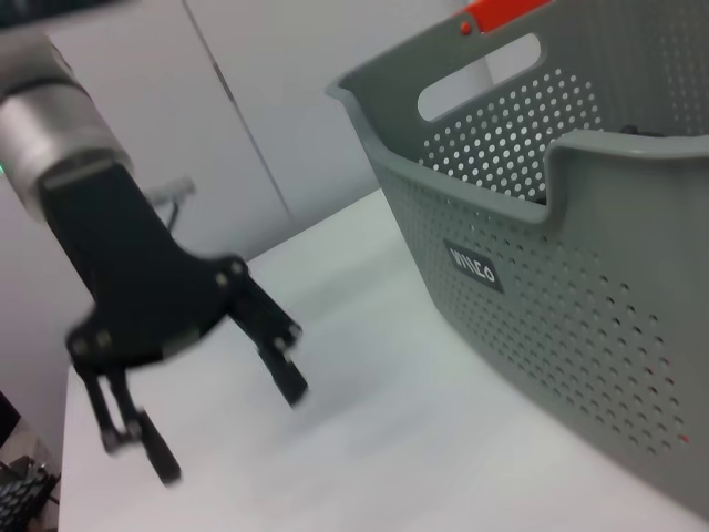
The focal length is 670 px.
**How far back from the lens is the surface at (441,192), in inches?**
12.2 in.

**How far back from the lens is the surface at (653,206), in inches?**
7.5 in.

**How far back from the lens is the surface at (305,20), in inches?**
28.8 in.

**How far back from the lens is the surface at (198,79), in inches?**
28.1 in.

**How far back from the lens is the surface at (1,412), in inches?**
34.8 in.

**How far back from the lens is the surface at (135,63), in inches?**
27.1 in.

